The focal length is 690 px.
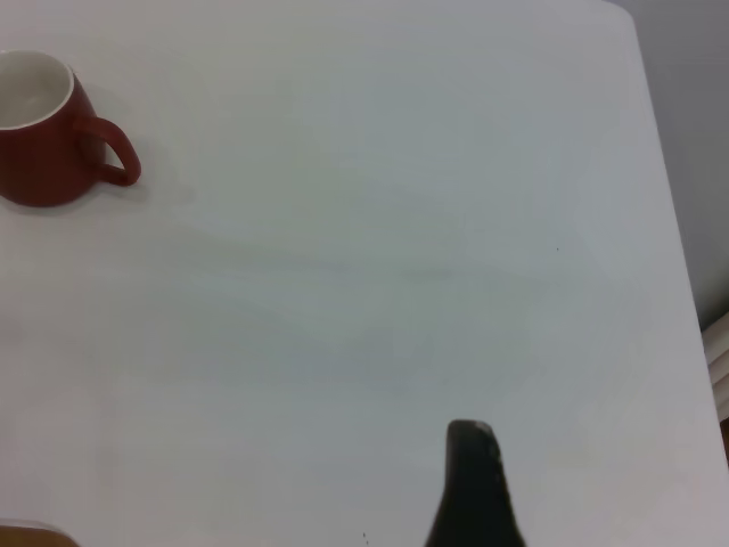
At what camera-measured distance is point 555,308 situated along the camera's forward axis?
541 millimetres

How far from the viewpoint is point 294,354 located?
0.50 m

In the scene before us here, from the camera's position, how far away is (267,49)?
2.138 ft

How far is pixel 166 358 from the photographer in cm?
49.4

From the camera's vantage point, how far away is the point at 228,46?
0.65m

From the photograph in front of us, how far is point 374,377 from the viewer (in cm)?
50.0

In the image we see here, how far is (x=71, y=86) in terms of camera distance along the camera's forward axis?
1.610 ft

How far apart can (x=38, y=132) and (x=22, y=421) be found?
0.19 metres

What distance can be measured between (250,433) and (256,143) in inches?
10.05

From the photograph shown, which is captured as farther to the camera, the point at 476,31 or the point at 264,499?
the point at 476,31

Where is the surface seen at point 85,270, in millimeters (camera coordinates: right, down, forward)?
(-204, -7, 522)

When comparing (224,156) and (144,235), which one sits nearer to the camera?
(144,235)

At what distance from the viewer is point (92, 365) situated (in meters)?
0.49

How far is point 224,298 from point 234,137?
0.514 ft

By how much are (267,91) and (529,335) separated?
0.32 m

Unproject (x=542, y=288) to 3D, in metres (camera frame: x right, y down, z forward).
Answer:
(0.146, 0.008, 0.548)

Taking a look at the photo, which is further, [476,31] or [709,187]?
[709,187]
